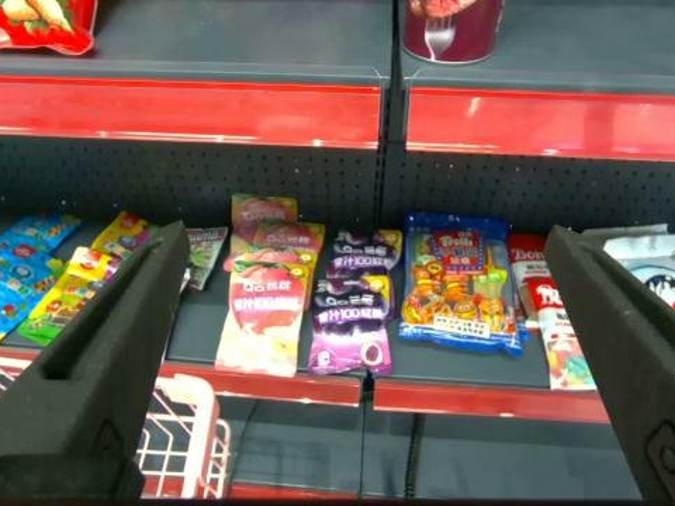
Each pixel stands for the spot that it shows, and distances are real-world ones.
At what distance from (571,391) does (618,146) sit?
1.212 ft

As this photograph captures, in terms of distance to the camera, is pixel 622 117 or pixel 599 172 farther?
pixel 599 172

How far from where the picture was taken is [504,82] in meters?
0.329

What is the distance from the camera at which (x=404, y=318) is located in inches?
25.12

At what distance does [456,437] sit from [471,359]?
0.424 m

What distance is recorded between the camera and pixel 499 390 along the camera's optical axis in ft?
1.964

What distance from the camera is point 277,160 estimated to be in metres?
0.741

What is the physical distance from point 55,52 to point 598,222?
77.9 cm

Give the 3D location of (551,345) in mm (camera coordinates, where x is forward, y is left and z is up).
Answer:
(633, -291, -126)

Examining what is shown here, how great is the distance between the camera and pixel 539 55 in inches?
13.89

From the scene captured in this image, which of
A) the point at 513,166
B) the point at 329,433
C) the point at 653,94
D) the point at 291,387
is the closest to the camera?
the point at 653,94

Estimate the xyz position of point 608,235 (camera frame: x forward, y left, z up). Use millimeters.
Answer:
(712, -411, 26)

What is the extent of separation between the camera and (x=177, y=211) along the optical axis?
0.831m

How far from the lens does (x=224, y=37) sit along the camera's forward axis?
1.252 ft

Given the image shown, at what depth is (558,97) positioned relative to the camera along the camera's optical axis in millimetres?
329

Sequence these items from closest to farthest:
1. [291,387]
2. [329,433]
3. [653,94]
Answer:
[653,94]
[291,387]
[329,433]

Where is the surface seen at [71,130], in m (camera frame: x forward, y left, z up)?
(0.391, 0.224, 0.103)

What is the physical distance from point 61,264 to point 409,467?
2.463 ft

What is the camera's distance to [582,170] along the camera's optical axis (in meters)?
0.712

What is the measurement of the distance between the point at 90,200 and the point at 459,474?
0.878m

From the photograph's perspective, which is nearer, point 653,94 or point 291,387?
point 653,94

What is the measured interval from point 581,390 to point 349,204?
0.432 m

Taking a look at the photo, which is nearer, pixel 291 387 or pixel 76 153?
pixel 291 387
